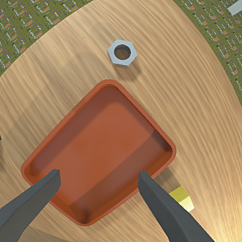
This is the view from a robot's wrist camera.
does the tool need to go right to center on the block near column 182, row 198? yes
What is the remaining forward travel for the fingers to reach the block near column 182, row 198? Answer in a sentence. For the fingertips to be even with the block near column 182, row 198, the arm must advance 3.7 centimeters.
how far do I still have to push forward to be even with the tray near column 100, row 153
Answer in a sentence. The tray lies ahead of the gripper tips, along the gripper axis, by 6.9 centimeters.
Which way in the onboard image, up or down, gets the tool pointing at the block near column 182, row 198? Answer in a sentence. In my own camera frame, to point at the block near column 182, row 198 I have to go down.
